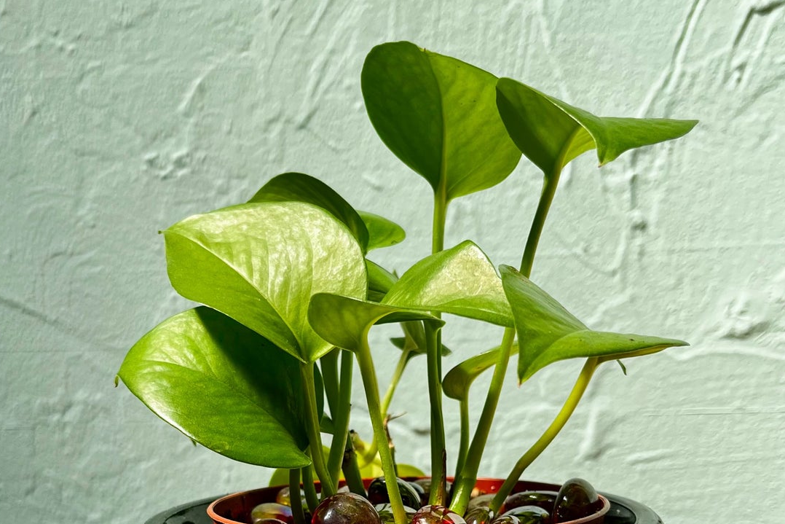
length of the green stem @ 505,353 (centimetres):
10.5
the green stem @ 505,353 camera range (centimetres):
42.1
